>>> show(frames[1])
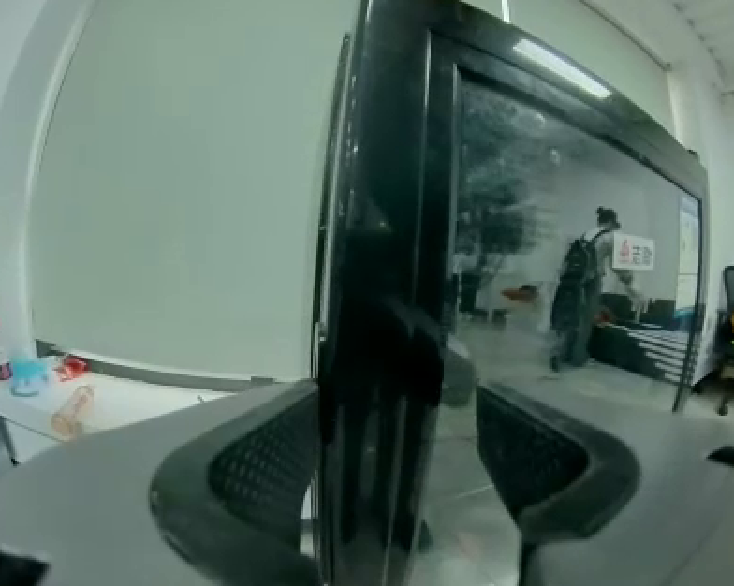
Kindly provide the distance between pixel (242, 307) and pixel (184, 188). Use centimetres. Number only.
40.9

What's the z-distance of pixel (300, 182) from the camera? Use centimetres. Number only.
81.3

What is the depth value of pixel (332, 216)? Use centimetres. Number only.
8.7

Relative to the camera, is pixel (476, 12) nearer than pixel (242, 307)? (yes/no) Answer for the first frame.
yes

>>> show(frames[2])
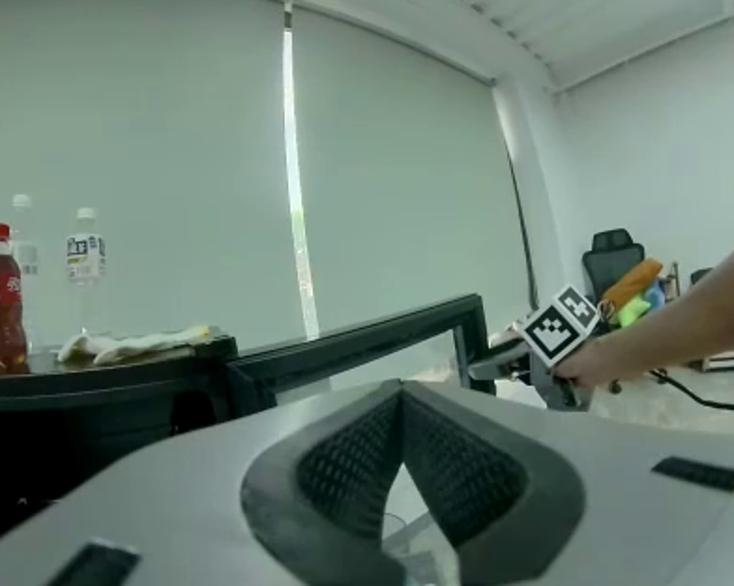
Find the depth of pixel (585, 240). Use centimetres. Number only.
209.5

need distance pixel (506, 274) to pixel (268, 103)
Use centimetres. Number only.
168.3

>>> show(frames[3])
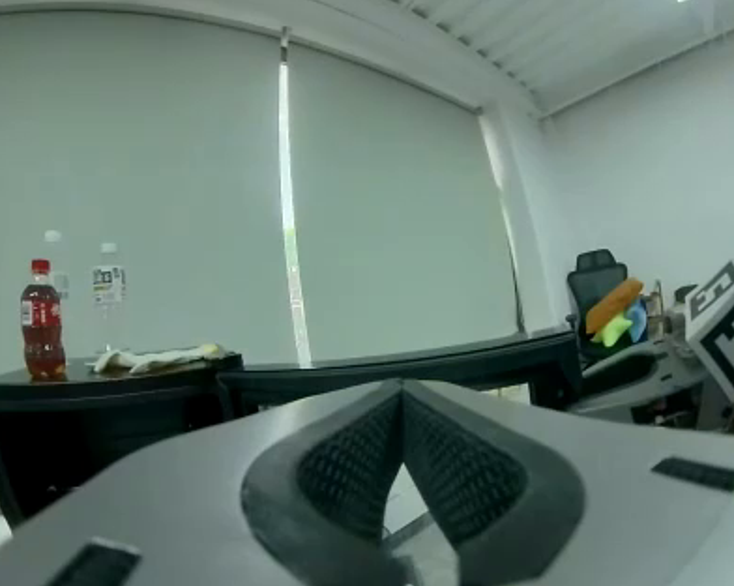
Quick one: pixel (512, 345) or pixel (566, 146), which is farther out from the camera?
pixel (566, 146)

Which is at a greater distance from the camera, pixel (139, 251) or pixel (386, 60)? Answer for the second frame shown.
pixel (386, 60)

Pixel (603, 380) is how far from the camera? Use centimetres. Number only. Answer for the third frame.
24.3

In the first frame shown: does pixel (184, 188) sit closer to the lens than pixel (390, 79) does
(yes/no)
no

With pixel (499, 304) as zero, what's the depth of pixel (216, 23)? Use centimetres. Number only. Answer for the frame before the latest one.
-85.1

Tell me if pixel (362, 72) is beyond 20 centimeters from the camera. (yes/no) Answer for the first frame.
no

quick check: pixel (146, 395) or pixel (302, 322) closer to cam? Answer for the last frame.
pixel (146, 395)

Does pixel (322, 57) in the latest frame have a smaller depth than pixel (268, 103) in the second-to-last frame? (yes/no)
no

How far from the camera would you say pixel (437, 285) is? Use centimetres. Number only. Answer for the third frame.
158.7

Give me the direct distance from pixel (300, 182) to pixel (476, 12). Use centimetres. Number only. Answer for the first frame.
81.0

